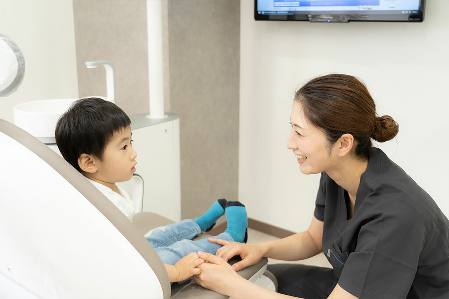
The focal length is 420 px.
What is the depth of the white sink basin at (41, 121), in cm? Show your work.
Endpoints: (13, 109), (67, 109)
True span ≈ 18.6 cm
Apparent span = 67 - 13 = 54 px
Depth = focal length · true span / apparent span = 420 · 18.6 / 54 = 144.7 cm
